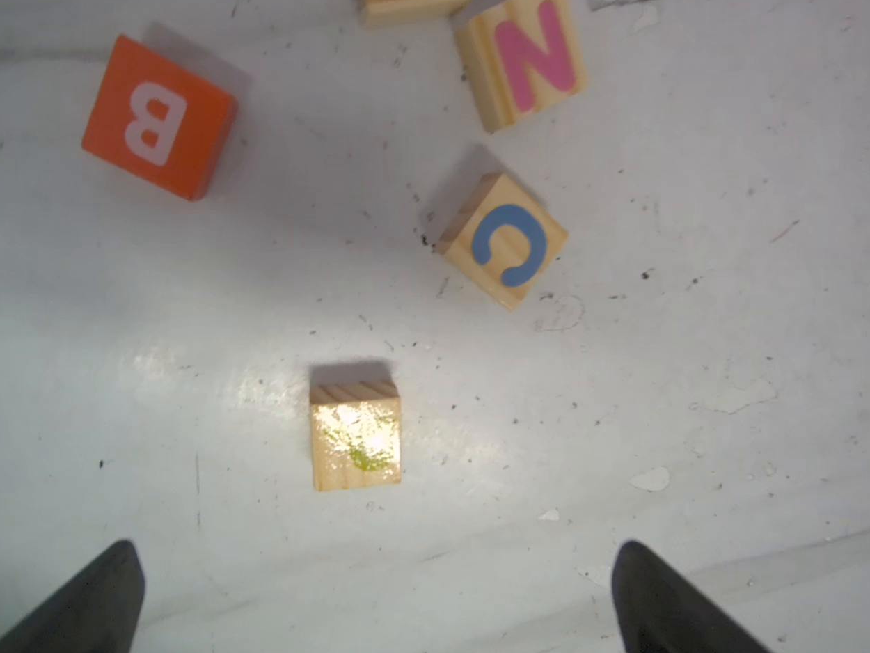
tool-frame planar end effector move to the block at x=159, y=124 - left by 6 centimetres and up by 7 centimetres
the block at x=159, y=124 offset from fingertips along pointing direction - 7 centimetres
